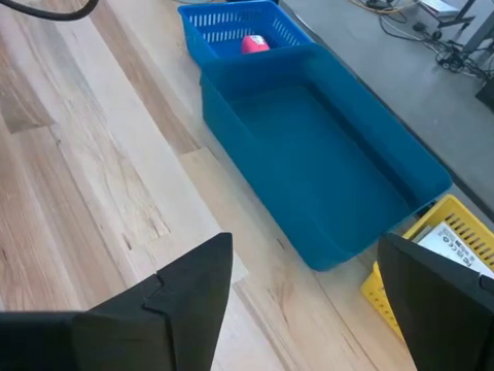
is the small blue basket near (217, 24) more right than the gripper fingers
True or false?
false

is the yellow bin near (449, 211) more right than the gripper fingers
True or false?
true

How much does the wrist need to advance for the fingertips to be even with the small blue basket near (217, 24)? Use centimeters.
41.6 cm

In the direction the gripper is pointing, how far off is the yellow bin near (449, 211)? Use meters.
0.237 m

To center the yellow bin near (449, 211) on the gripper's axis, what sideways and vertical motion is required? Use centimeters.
right: 18.0 cm and down: 9.8 cm

